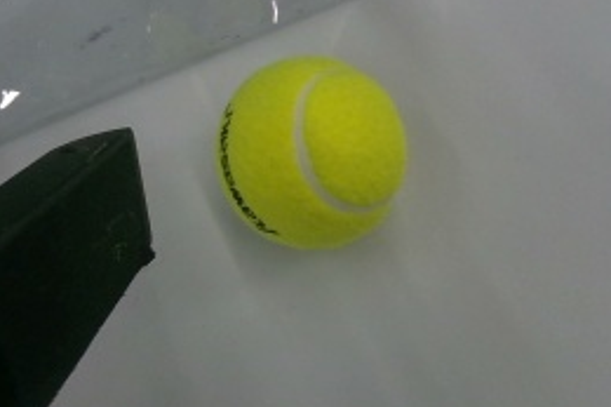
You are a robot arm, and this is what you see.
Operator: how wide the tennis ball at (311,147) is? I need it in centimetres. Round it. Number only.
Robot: 6
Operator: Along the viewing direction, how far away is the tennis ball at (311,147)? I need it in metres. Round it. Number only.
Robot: 0.15
